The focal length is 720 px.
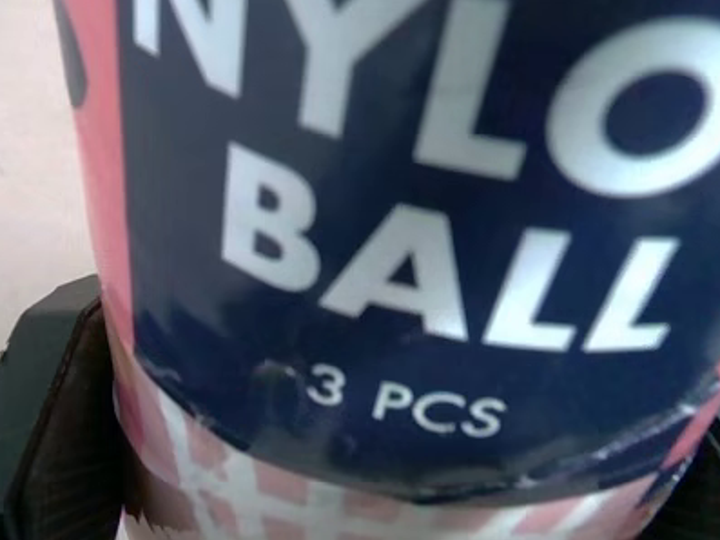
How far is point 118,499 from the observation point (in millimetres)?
76

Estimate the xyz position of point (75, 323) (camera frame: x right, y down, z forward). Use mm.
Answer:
(-28, 5, 69)

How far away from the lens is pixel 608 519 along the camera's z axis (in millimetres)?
65

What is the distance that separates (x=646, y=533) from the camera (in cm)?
7.7

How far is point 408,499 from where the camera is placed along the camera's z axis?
5.8 cm

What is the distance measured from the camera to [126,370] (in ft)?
0.208

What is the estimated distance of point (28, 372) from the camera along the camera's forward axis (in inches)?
2.54

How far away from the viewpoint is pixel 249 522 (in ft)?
0.205

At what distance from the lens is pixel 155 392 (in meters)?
0.060

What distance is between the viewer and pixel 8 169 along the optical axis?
132mm

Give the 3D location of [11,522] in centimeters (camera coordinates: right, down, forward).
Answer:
(-2.8, 2.1, 5.7)

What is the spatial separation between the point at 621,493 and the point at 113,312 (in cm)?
4.6

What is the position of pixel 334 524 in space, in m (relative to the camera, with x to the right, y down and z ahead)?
(-0.002, 0.021, 0.060)
